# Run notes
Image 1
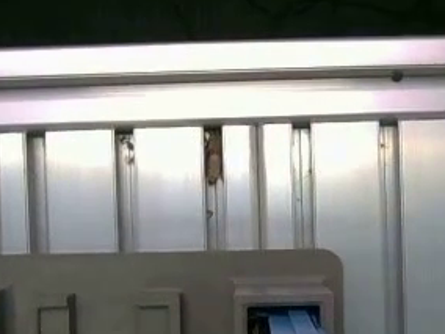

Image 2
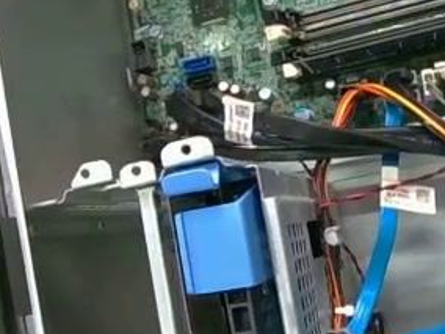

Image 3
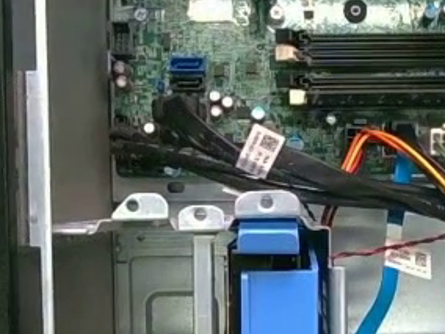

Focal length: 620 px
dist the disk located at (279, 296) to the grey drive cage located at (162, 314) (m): 0.170
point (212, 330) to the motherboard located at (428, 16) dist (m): 0.204
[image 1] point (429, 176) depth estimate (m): 0.280
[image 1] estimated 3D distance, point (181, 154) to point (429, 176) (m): 0.114
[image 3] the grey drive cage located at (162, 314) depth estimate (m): 0.323
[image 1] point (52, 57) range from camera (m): 0.291
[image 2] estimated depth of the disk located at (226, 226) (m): 0.191
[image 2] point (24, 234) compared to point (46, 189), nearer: point (24, 234)
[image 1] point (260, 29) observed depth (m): 1.138
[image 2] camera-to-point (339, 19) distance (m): 0.318
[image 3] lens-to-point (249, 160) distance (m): 0.243
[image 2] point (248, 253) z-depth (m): 0.189
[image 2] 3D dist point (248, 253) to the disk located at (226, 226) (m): 0.011
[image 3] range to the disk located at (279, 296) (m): 0.166
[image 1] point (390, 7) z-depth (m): 1.128
